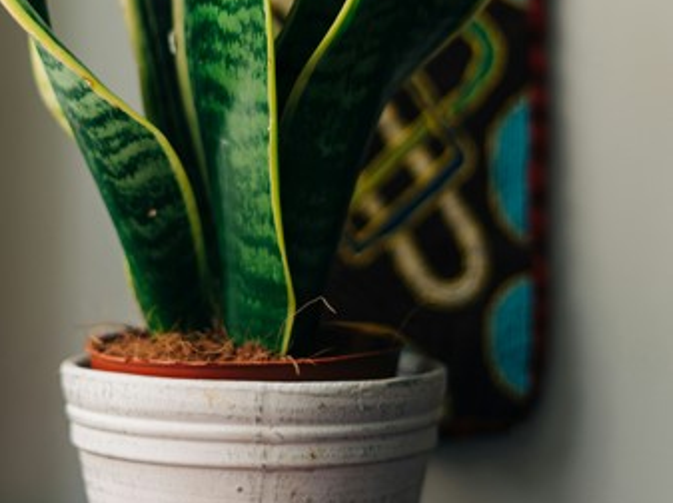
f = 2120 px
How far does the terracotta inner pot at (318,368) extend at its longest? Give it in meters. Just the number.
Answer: 0.118
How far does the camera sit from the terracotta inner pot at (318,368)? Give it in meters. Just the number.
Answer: 0.798
